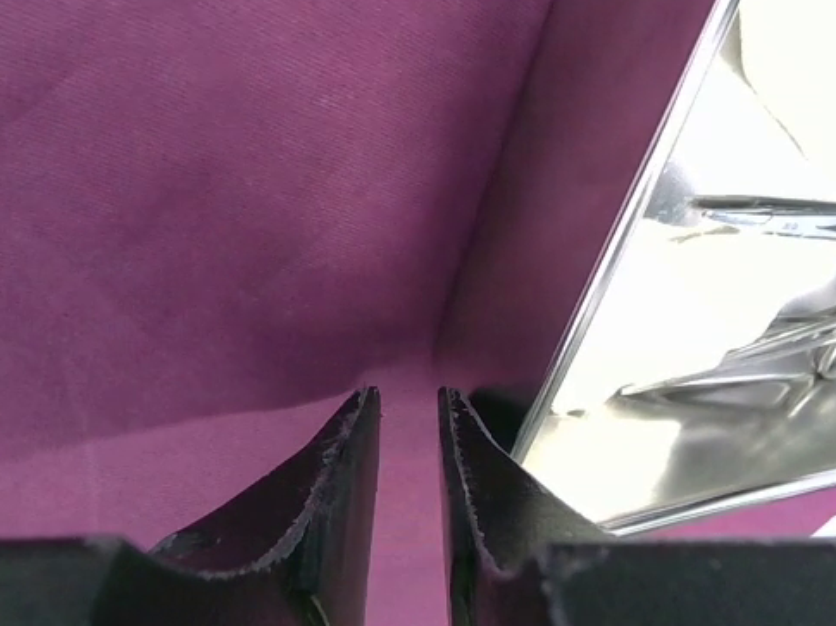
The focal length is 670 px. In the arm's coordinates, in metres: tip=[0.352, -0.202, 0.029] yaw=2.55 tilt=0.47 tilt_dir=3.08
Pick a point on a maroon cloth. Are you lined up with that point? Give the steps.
Maroon cloth: pixel (200, 100)
Going straight down, the gripper lands at: (389, 357)
Offset right in the picture ≈ -0.031 m
Offset up in the picture ≈ 0.066 m
Picture right, in the arm's axes = (cos(yaw), sin(yaw)) = (cos(2.55), sin(2.55)) = (-0.830, 0.558)
Picture up, in the arm's axes = (-sin(yaw), cos(yaw)) = (-0.558, -0.830)
Move = offset right * picture right + offset up * picture up = -0.031 * (-0.830, 0.558) + 0.066 * (-0.558, -0.830) = (-0.011, -0.072) m
Target = tip + move = (0.352, -0.202) + (-0.011, -0.072) = (0.341, -0.274) m
Length of the move = sqrt((-0.011)^2 + (-0.072)^2) = 0.073 m
Lined up (within 0.02 m)? 0.073 >= 0.02, so no
